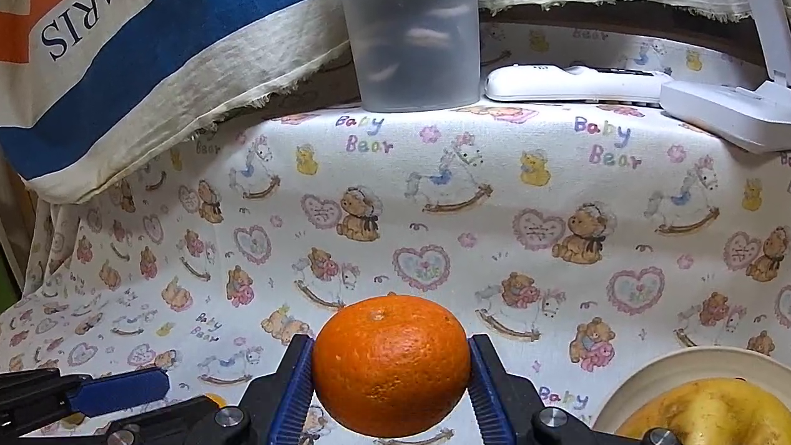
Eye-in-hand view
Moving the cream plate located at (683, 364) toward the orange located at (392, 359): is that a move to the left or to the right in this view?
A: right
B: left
B
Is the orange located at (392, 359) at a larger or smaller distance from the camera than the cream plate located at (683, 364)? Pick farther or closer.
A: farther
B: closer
B
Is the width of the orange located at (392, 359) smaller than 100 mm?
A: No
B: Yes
B
